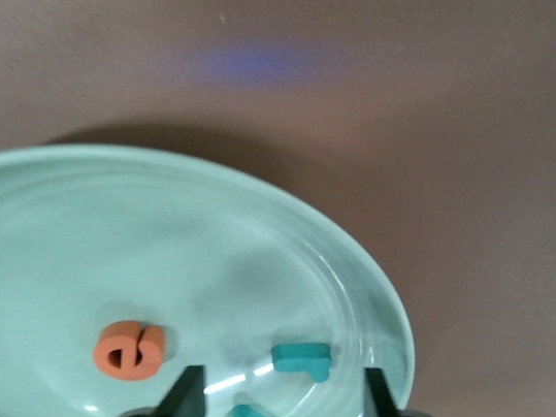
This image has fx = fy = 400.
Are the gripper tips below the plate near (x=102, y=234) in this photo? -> Yes.
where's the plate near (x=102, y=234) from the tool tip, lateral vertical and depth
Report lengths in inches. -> Left: 2.3 inches / up: 2.6 inches / back: 1.0 inches.
